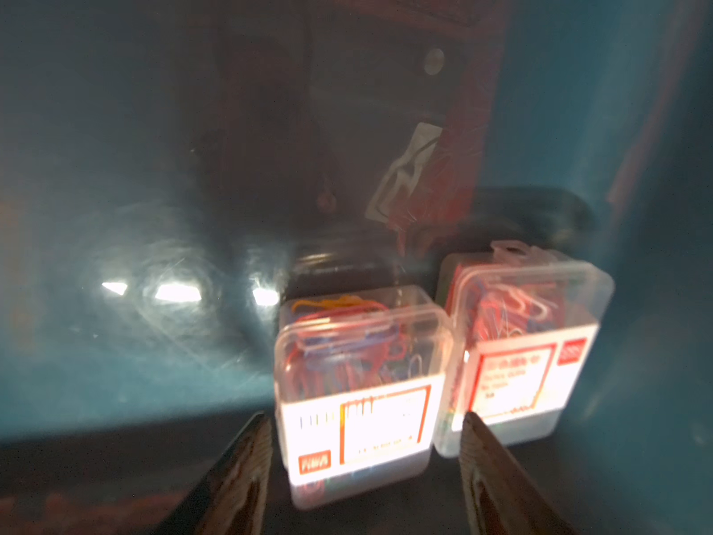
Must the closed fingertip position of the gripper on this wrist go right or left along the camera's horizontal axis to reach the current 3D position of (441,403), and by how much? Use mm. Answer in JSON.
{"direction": "right", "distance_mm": 25}

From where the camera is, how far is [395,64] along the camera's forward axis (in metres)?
0.07

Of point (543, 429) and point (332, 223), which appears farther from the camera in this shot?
point (543, 429)

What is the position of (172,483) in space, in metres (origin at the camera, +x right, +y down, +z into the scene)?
(-0.070, 0.077, 0.119)

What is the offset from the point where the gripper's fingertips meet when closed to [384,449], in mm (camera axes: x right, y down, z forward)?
(6, 9, 5)

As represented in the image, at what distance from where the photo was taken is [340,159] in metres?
0.08

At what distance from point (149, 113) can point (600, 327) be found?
15.7cm

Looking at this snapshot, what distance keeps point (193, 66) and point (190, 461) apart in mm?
125

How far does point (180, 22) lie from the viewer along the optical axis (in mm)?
61

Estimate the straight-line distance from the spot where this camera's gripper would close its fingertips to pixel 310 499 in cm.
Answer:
3.2

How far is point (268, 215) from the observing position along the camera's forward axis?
8.3cm

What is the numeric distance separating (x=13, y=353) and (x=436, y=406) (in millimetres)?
122

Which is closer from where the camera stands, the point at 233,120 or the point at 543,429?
the point at 233,120

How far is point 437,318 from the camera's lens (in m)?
0.09

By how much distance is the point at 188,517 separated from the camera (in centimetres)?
6.1

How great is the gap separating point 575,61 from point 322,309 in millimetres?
98

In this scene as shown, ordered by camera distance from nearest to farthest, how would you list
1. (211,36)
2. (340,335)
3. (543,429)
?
(211,36), (340,335), (543,429)

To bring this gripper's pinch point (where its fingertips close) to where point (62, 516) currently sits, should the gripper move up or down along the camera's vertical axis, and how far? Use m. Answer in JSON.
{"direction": "down", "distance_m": 0.034}

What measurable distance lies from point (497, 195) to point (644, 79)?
5.2 cm

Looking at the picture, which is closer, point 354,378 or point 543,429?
point 354,378

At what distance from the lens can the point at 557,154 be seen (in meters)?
0.09

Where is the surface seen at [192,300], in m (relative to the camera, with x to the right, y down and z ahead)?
(-0.048, 0.009, 0.089)

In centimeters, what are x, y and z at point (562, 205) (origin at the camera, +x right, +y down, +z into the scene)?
(7.2, -2.0, 10.2)

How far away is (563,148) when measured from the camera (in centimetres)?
9.3

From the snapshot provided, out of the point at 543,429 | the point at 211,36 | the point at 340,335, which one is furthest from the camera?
the point at 543,429

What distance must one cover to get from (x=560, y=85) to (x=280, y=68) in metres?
0.08

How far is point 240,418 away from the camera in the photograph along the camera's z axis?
114 millimetres
